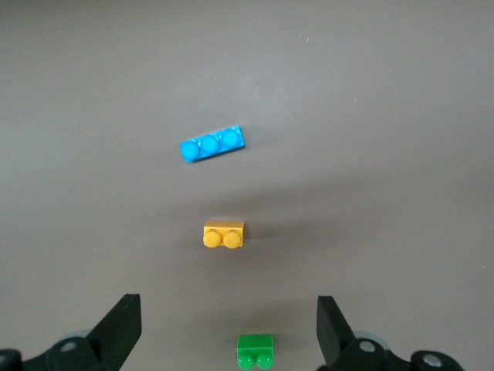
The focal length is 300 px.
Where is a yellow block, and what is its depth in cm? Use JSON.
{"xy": [224, 234], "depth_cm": 47.6}
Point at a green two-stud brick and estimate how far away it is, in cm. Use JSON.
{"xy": [255, 352], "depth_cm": 50.5}
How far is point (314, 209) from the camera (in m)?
0.502
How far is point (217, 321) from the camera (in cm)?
54.0
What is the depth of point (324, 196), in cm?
49.7
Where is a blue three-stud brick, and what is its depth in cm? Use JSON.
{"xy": [211, 145], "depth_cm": 44.2}
